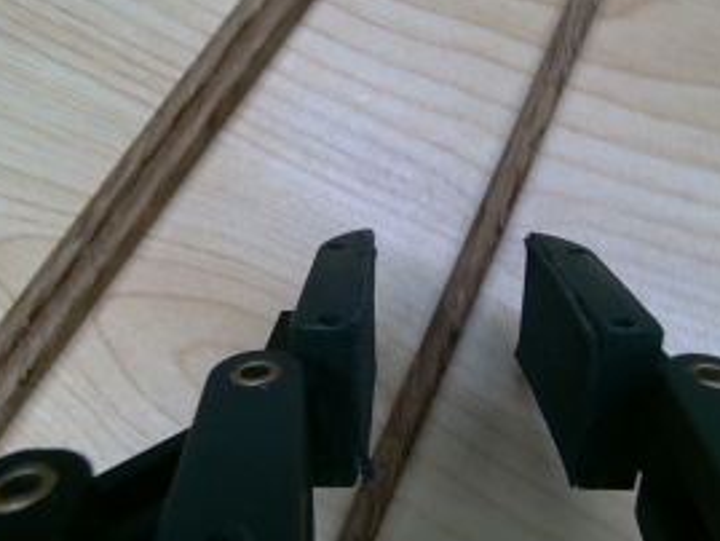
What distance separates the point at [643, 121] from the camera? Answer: 12.7 cm.
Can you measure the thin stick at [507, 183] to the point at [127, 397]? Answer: 8.9 cm.
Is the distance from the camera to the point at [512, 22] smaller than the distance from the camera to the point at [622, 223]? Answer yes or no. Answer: No.
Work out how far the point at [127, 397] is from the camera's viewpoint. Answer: 11.7 cm.
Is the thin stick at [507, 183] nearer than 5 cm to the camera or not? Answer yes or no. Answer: No.
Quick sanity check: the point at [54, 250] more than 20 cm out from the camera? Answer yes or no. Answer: No.
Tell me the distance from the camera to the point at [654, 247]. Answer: 11.6 cm.
